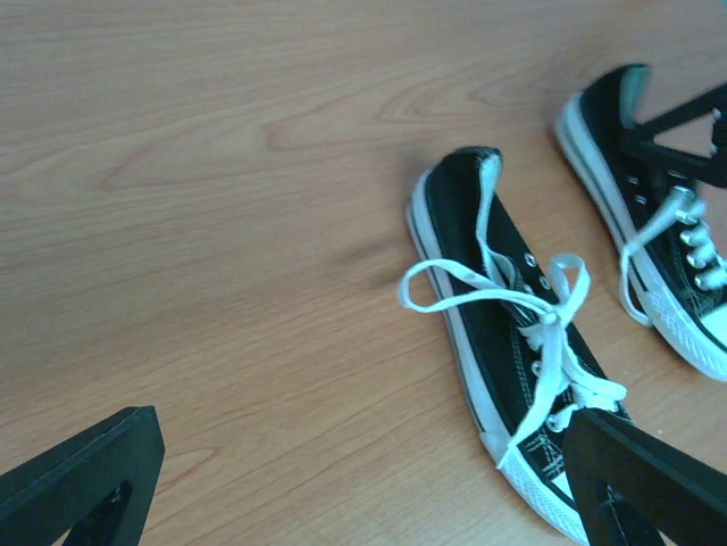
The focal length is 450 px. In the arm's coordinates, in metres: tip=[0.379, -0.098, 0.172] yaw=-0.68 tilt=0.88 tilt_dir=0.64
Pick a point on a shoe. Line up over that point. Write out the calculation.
Shoe: pixel (640, 181)
Spot straight below the gripper: (274, 454)
Error right in the picture ≈ 0.259 m
Error up in the picture ≈ 0.197 m
Picture right, in the arm's axes = (cos(yaw), sin(yaw)) = (cos(-0.68), sin(-0.68)) = (0.778, -0.629)
Picture up, in the arm's axes = (-sin(yaw), cos(yaw)) = (0.629, 0.778)
Move = error right × picture right + error up × picture up = 0.259 × (0.778, -0.629) + 0.197 × (0.629, 0.778) = (0.325, -0.010) m
New position = tip + move = (0.379, -0.098) + (0.325, -0.010) = (0.704, -0.108) m
Distance to move = √(0.325² + (-0.010)²) = 0.325 m
Already lined up (within 0.02 m)? 0.325 ≥ 0.02, so no
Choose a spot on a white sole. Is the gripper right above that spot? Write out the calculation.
White sole: pixel (670, 317)
Spot straight below the gripper: (274, 454)
Error right in the picture ≈ 0.278 m
Error up in the picture ≈ 0.095 m
Picture right, in the arm's axes = (cos(yaw), sin(yaw)) = (cos(-0.68), sin(-0.68)) = (0.778, -0.629)
Picture up, in the arm's axes = (-sin(yaw), cos(yaw)) = (0.629, 0.778)
Move = error right × picture right + error up × picture up = 0.278 × (0.778, -0.629) + 0.095 × (0.629, 0.778) = (0.276, -0.101) m
New position = tip + move = (0.379, -0.098) + (0.276, -0.101) = (0.655, -0.199) m
Distance to move = √(0.276² + (-0.101)²) = 0.294 m
Lined up (within 0.02 m)? 0.294 ≥ 0.02, so no
